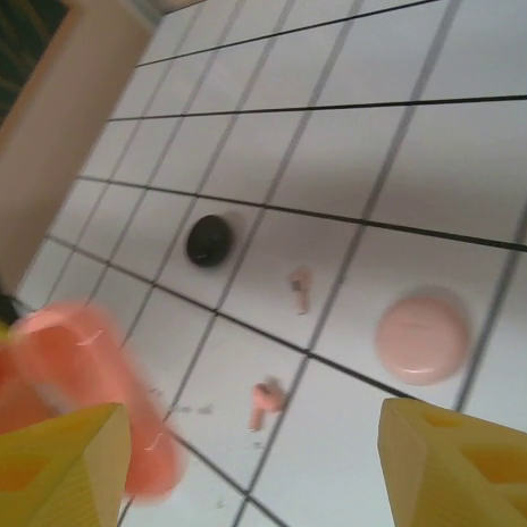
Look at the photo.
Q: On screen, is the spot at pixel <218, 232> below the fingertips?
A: nope
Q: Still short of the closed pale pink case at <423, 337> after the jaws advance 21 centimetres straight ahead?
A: nope
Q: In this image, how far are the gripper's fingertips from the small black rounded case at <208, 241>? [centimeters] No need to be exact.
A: 30 centimetres
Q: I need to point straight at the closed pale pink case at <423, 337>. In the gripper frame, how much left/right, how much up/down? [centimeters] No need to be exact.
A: right by 9 centimetres; down by 7 centimetres
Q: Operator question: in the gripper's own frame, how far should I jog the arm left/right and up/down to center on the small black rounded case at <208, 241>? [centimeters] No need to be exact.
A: left by 3 centimetres; down by 9 centimetres
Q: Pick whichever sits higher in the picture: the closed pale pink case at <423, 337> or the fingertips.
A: the closed pale pink case at <423, 337>
